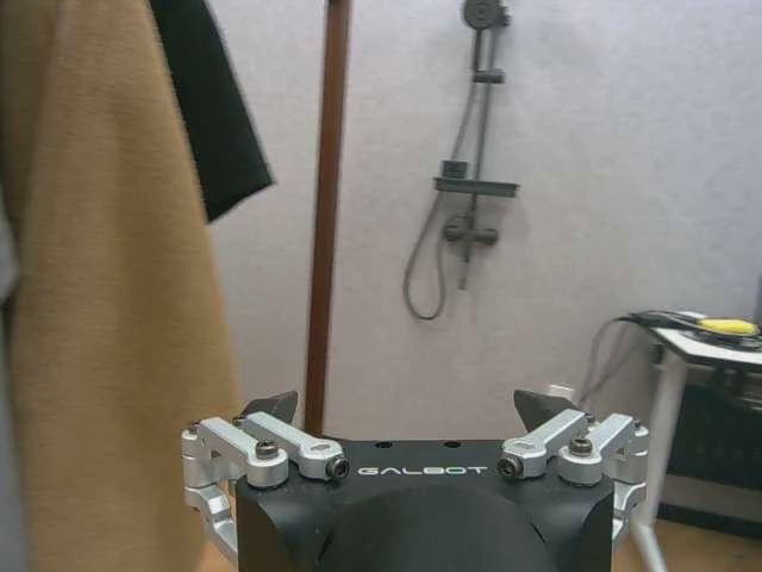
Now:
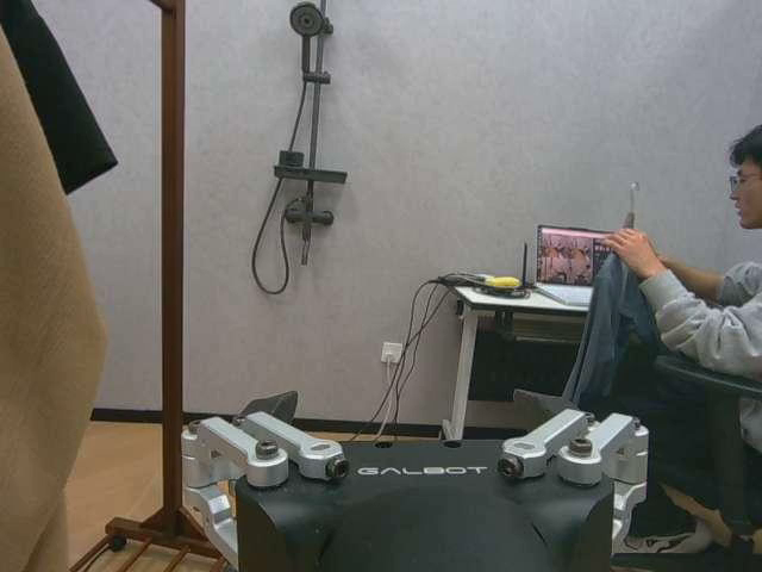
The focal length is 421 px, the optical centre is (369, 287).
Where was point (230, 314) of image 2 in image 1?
[377, 337]
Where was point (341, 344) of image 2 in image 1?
[498, 381]
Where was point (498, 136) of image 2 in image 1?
[724, 134]
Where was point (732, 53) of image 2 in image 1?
out of view
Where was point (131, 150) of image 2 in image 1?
[291, 165]
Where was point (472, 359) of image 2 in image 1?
[676, 418]
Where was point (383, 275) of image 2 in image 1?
[555, 305]
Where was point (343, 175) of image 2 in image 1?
[513, 187]
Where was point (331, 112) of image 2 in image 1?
[503, 116]
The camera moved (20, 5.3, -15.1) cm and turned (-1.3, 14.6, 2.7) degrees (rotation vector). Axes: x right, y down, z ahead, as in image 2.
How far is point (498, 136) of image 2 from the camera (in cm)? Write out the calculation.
Same point in image 1: (724, 134)
Lens distortion: small
With the camera's turn undone = (724, 134) rotated by (1.3, -14.6, -2.7) degrees = (566, 135)
Shift in x = 566 - 498 = 68 px
Pixels from centre = 566 - 369 = 197 px
Depth = (focal length * move right - pixels from centre * move ahead) / shift = (421 * 20 - 197 * (-15.1)) / 68 = (8420 - (-2974.7)) / 68 = 11394.7 / 68 = 167.6 cm
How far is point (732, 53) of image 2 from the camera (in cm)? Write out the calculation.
Same point in image 1: out of view, so can't triangulate
Depth ~ 167.5 cm
